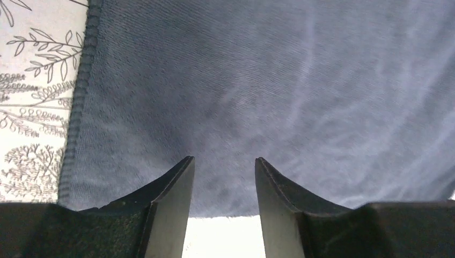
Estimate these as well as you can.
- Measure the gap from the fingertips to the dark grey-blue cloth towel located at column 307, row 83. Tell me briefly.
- Estimated at 9.1 centimeters.
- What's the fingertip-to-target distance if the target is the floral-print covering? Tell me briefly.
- 11.6 centimeters, roughly.
